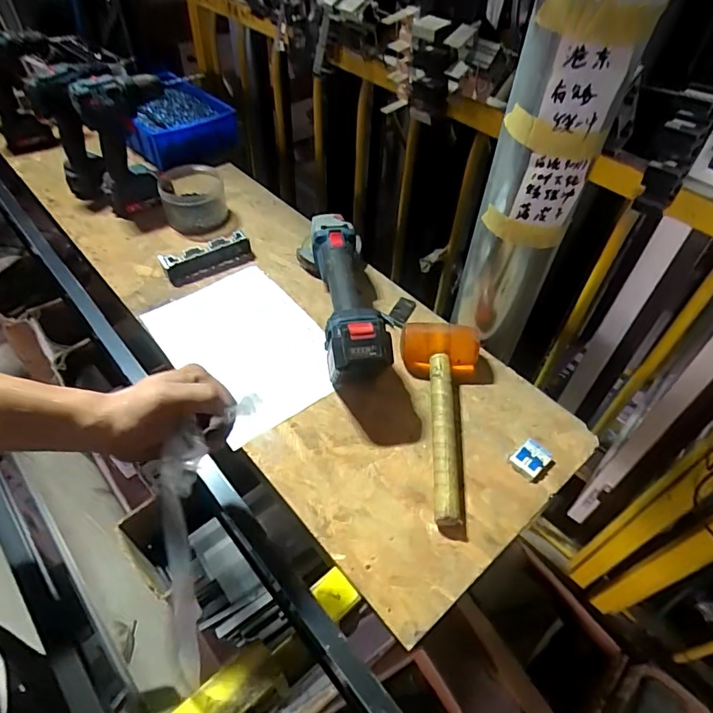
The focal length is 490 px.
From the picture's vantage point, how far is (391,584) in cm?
52.7

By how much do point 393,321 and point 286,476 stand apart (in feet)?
1.048

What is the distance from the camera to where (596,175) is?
0.681 metres

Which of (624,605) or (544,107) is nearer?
(544,107)

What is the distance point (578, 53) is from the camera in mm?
460

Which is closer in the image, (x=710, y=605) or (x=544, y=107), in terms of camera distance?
(x=544, y=107)

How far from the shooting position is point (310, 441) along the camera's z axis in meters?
0.644

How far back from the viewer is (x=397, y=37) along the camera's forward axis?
0.755 meters

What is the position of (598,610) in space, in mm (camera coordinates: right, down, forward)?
(600, 631, 1217)

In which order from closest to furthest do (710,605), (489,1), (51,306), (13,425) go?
1. (13,425)
2. (489,1)
3. (710,605)
4. (51,306)

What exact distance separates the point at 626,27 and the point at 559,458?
1.549ft

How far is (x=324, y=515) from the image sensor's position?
22.53 inches

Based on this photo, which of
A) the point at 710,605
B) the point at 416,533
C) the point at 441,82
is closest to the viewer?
the point at 416,533

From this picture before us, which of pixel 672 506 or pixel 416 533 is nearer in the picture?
pixel 416 533

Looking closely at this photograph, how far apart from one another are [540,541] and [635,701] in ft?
1.247

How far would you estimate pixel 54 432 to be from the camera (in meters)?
0.409

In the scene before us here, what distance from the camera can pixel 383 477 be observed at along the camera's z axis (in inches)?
23.92

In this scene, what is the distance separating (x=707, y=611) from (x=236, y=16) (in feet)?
5.348

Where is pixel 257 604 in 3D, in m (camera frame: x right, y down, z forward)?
(-0.180, 0.450, 0.889)

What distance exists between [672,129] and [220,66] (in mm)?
1115

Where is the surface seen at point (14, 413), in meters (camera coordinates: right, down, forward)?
(-0.276, 0.046, 0.395)

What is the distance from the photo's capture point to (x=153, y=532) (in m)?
1.226

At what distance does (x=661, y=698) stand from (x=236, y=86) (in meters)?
1.770
